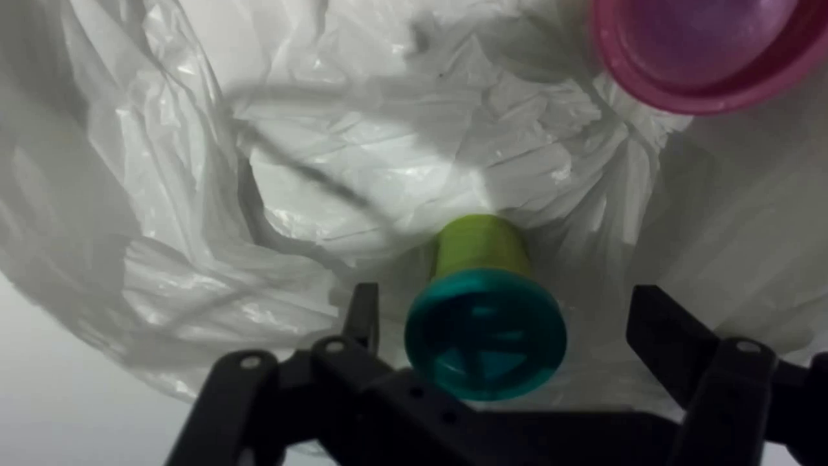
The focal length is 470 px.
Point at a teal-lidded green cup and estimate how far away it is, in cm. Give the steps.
Position in the image: (486, 323)
Edges: (406, 352), (535, 282)
Span in pixels = sqrt((535 - 406)^2 + (352 - 282)^2) = 147 px
Actual span ≈ 4.6 cm
Distance = focal length * actual span / span in pixels = 470 * 4.6 / 147 = 14.7 cm
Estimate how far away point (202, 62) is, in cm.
15.9
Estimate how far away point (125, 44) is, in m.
0.148
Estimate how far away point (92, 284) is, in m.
0.150
